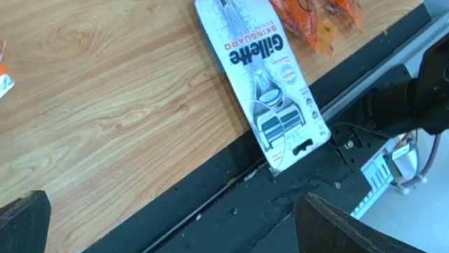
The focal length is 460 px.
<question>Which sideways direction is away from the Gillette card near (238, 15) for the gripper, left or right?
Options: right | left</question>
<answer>left</answer>
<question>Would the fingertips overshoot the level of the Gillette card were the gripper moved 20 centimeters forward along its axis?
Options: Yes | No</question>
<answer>No</answer>
